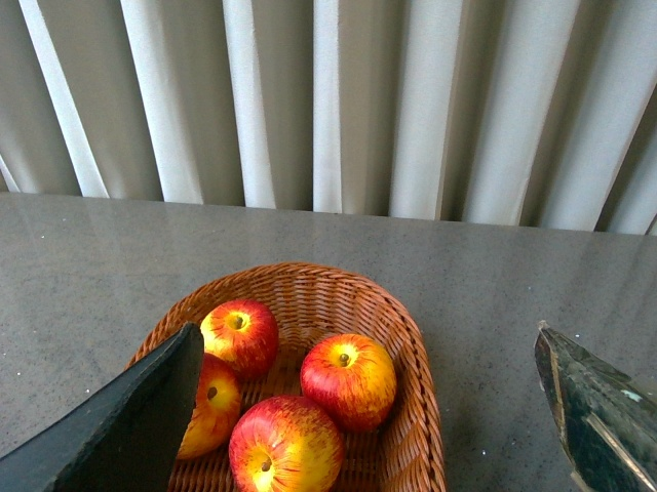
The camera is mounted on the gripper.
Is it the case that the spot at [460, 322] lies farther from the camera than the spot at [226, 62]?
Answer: No
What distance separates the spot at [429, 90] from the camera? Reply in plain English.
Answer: Roughly 560 mm.
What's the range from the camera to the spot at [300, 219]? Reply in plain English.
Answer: The depth is 682 mm.
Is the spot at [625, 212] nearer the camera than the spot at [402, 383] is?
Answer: No
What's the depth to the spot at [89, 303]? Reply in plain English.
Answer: 491 mm from the camera.
